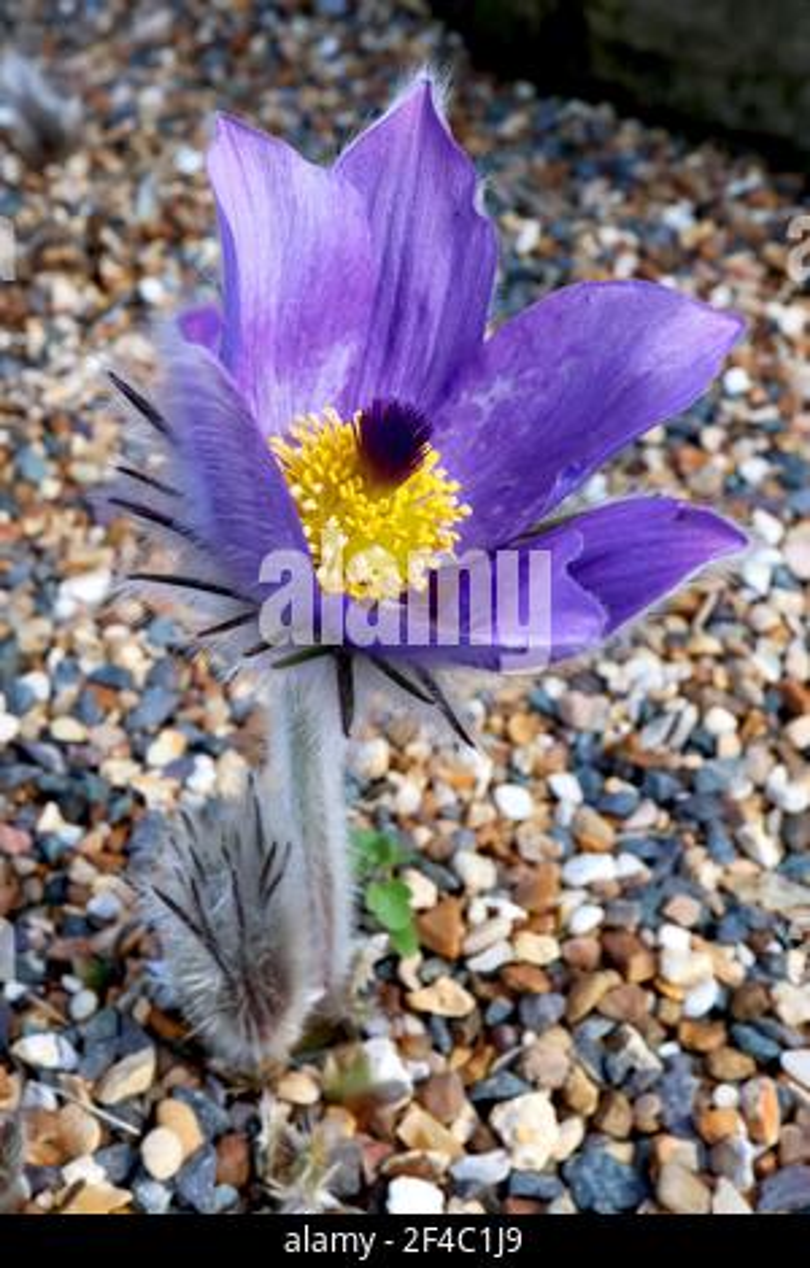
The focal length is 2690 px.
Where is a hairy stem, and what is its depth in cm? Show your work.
Pixel: (314, 810)
Opposite edges: (301, 667), (336, 1002)
Apparent size = sqrt((336 - 301)**2 + (1002 - 667)**2) = 337 px
Physical size ~ 4.1 cm
Distance = focal length * physical size / apparent size = 2690 * 4.1 / 337 = 32.7 cm
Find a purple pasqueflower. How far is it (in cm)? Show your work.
Pixel: (409, 406)
Opposite edges: (198, 308), (716, 557)
Apparent size = sqrt((716 - 198)**2 + (557 - 308)**2) = 575 px
Physical size ~ 6.7 cm
Distance = focal length * physical size / apparent size = 2690 * 6.7 / 575 = 31.3 cm
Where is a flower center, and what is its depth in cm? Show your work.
Pixel: (371, 497)
Opposite edges: (328, 411), (417, 589)
Apparent size = sqrt((417 - 328)**2 + (589 - 411)**2) = 199 px
Physical size ~ 2.4 cm
Distance = focal length * physical size / apparent size = 2690 * 2.4 / 199 = 32.4 cm
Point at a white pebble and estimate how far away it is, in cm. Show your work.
Pixel: (527, 1129)
Opposite edges: (517, 1096), (538, 1169)
Apparent size = sqrt((538 - 517)**2 + (1169 - 1096)**2) = 76 px
Physical size ~ 1.0 cm
Distance = focal length * physical size / apparent size = 2690 * 1.0 / 76 = 35.4 cm
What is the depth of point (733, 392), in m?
0.488
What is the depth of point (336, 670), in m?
0.297
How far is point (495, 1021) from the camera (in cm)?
37.6
